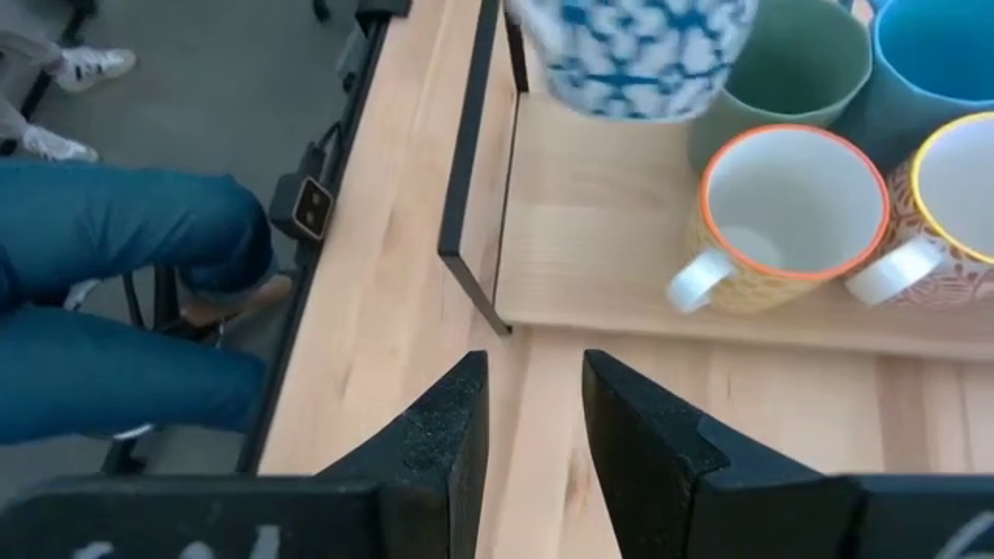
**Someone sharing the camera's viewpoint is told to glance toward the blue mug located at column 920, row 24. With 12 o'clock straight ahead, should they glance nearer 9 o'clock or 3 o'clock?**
3 o'clock

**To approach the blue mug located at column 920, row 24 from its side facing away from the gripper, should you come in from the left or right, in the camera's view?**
right

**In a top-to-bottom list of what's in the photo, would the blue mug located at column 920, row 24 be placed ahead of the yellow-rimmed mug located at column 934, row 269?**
yes

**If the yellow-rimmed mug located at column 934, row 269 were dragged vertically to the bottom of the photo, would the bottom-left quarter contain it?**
no

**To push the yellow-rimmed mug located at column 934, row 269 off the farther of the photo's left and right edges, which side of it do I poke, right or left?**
right

